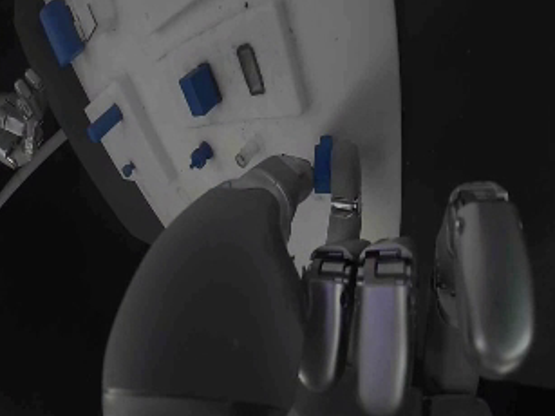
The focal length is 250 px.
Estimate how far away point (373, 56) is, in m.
0.100
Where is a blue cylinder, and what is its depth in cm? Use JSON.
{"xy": [100, 125], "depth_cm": 19.5}
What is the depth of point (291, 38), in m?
0.112
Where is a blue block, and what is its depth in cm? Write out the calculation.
Position in the image: (199, 89)
Edge pixels: (193, 71), (209, 111)
Size in the image = sqrt((209 - 193)^2 + (111 - 71)^2) = 43 px
Actual size: about 2.2 cm
Depth = focal length * actual size / size in the image = 250 * 2.2 / 43 = 12.8 cm
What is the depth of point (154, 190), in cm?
32.9
